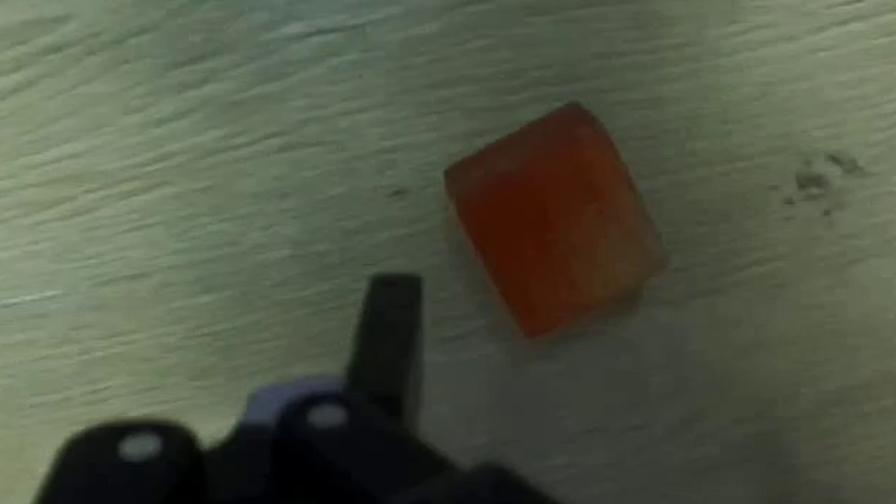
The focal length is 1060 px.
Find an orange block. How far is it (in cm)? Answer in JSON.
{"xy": [544, 195], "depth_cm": 26.2}
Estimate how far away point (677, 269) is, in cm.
29.8
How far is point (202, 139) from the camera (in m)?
0.280
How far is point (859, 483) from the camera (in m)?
0.319
